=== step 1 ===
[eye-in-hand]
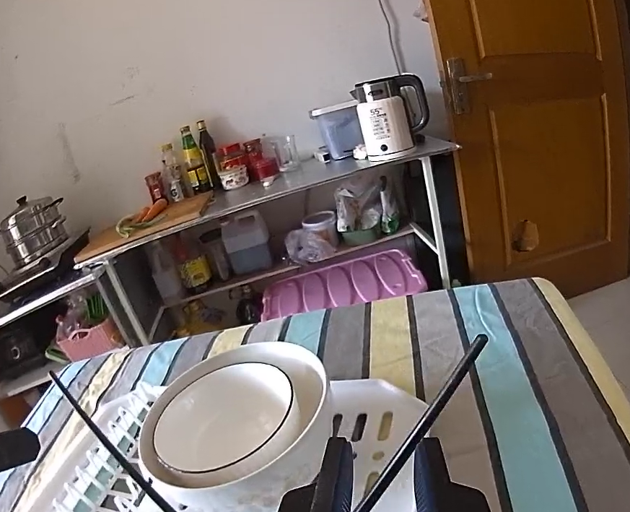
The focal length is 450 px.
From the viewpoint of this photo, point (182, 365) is 2 ft away.
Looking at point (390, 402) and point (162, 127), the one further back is point (162, 127).
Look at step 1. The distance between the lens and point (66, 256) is 4 ft.
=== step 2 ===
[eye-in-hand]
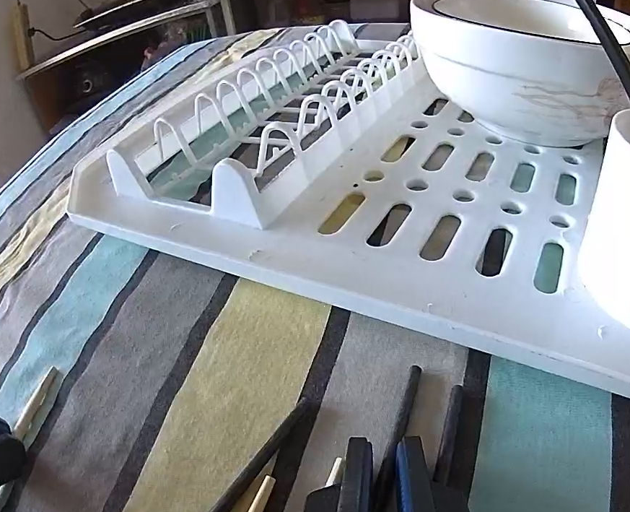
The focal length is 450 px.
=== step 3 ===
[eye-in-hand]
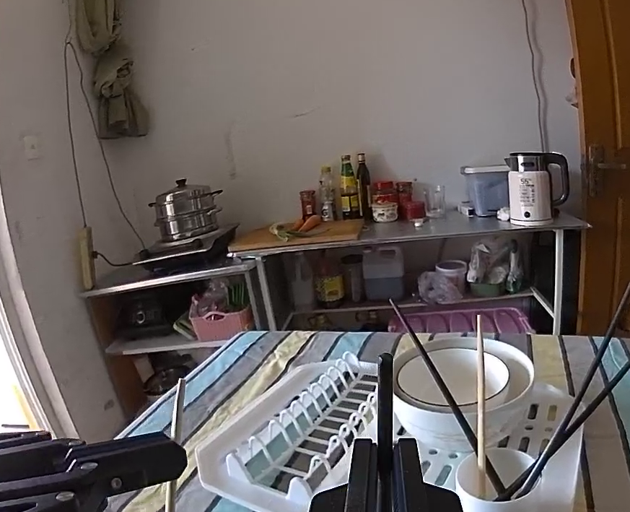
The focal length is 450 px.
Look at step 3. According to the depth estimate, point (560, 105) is 5 ft from the camera.
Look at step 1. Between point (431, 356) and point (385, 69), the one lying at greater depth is point (385, 69).
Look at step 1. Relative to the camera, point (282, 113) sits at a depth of 5 ft.
